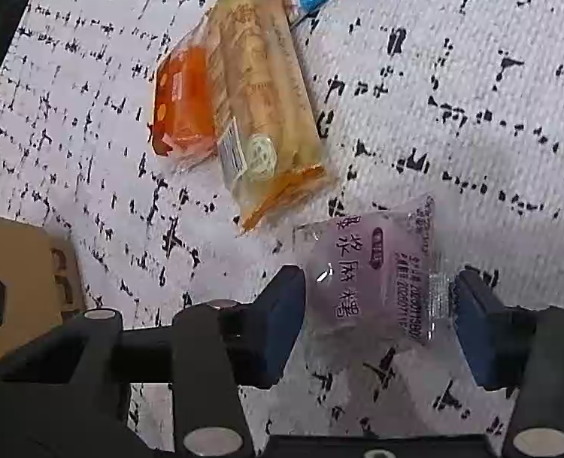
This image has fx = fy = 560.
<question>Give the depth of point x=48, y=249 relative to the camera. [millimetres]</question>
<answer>around 310 millimetres</answer>
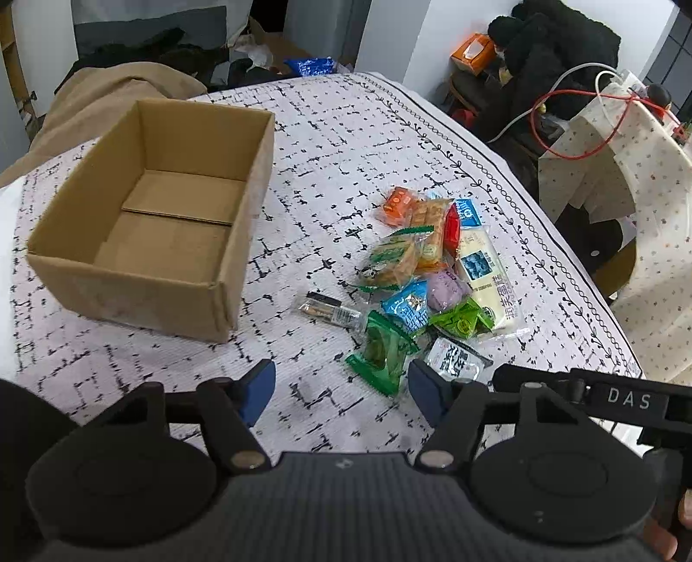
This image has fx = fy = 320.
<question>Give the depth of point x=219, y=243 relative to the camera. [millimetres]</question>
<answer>around 284 millimetres</answer>
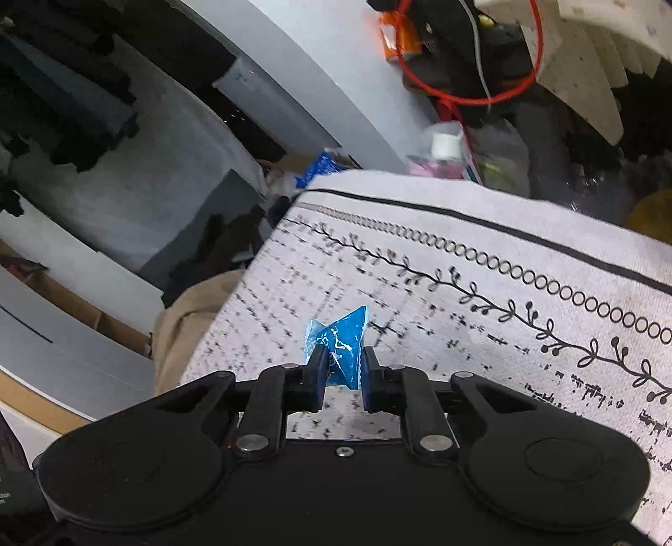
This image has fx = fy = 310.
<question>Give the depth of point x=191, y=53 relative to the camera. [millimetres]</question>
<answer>around 1391 millimetres</answer>
